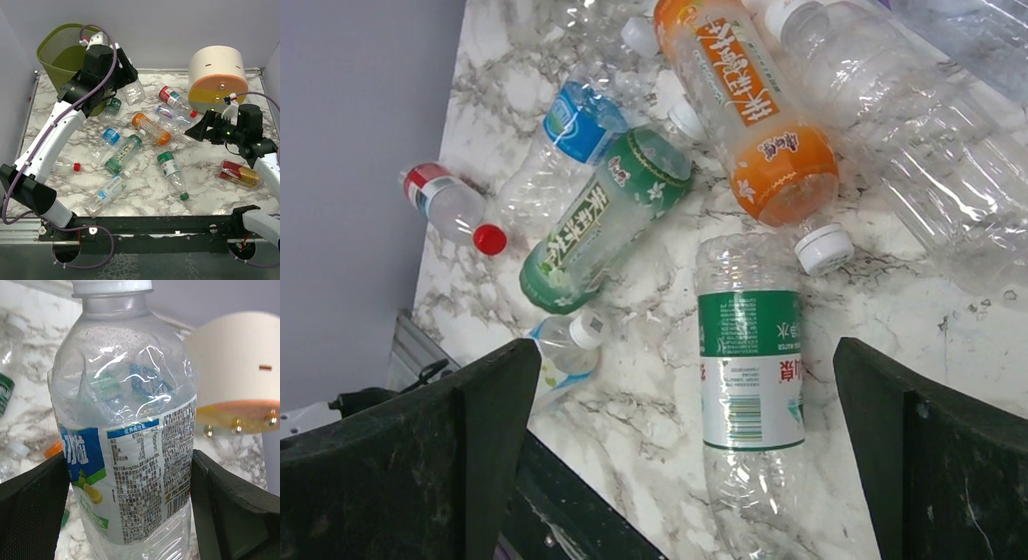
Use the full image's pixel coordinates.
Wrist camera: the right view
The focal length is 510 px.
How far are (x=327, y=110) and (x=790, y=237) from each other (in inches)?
25.97

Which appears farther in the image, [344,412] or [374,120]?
[374,120]

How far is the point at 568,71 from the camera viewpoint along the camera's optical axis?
0.535 m

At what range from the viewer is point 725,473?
0.944 ft

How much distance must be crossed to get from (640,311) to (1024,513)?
1.260ft

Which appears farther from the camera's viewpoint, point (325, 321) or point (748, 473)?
point (325, 321)

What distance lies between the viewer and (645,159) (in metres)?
0.359

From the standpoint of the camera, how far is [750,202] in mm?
292

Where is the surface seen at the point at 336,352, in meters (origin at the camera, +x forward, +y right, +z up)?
(0.791, -0.464, -0.108)

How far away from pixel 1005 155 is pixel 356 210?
78.1cm

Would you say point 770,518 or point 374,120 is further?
point 374,120

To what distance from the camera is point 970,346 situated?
253 mm

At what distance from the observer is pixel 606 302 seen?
47.1 cm

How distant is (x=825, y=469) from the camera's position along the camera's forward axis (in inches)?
12.17

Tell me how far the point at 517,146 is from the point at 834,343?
1.444 ft

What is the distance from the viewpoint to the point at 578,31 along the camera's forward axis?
525 mm

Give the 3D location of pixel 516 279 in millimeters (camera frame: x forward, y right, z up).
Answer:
(585, -152, 0)

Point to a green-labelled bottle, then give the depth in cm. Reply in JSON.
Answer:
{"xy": [749, 361], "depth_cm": 28.6}
